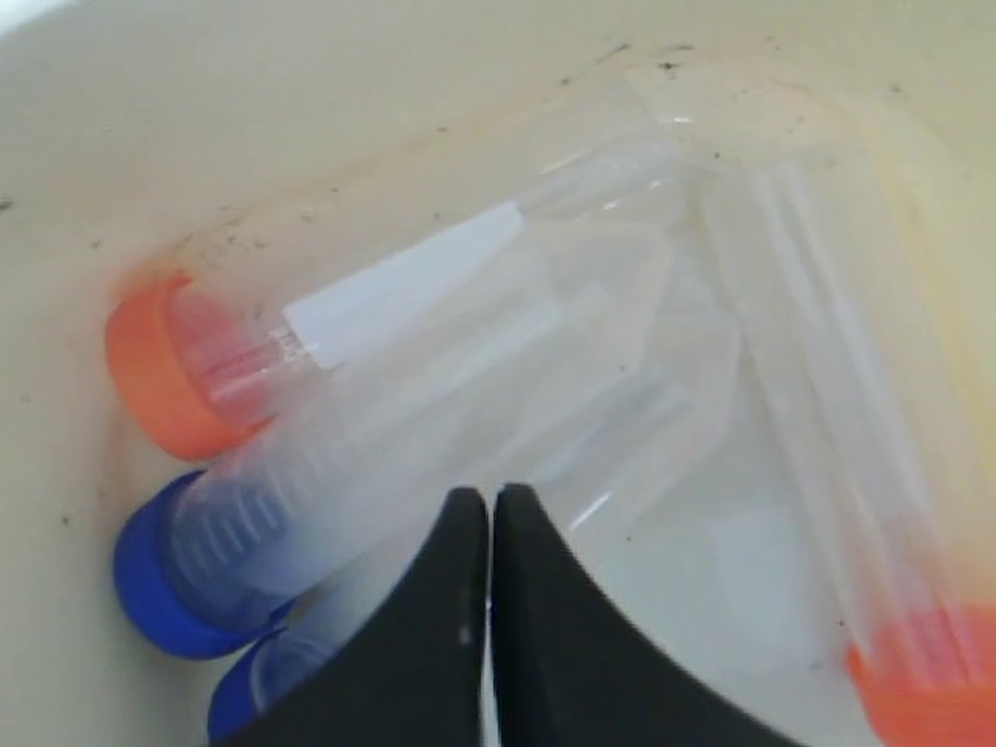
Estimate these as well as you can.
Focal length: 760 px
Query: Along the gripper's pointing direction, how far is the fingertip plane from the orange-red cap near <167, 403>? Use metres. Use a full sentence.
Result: Counting only the direction the gripper points, the orange-red cap near <167, 403> is ahead of the jaw tips by 0.023 m.
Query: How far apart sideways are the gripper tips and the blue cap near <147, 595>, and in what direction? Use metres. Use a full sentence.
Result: The left/right displacement of the blue cap near <147, 595> relative to the tool tip is 0.061 m to the left.
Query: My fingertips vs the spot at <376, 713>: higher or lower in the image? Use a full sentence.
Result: In the image, the fingertips appear higher than the spot at <376, 713>.
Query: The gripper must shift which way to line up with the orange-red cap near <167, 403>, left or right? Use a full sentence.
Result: To reach the orange-red cap near <167, 403>, the hand has to go left.
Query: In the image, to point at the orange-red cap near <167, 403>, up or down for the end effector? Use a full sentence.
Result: As shown by the wrist cam, the gripper reaches the orange-red cap near <167, 403> in aim by moving up.
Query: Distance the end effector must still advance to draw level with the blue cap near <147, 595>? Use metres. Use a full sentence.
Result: The gripper's remaining advance to be level with the blue cap near <147, 595> is 0.012 m.
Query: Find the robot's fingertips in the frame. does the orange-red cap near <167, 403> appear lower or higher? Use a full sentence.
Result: The orange-red cap near <167, 403> is higher in the frame.
